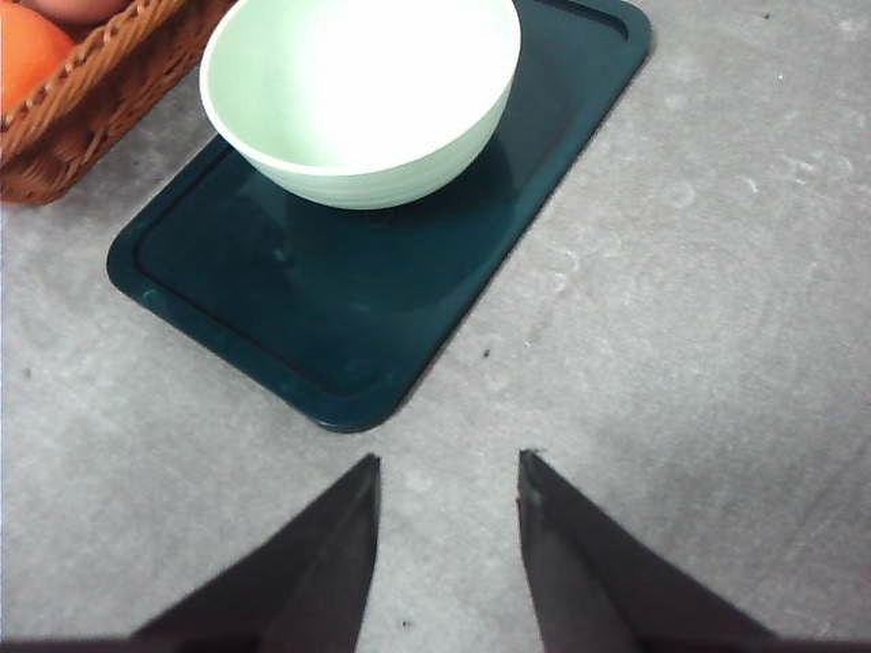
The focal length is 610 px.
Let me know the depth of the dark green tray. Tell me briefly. It's 26.9 cm away.
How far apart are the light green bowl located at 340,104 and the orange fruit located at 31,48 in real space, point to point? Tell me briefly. Straight line: 14.9 cm.
